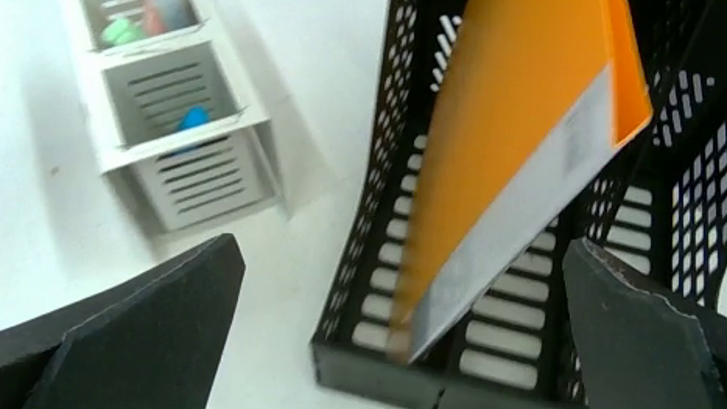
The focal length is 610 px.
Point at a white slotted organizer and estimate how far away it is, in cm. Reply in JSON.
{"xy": [182, 178], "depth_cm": 42.3}
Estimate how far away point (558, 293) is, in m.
0.491
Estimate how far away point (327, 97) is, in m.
0.588
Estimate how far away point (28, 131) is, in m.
0.534
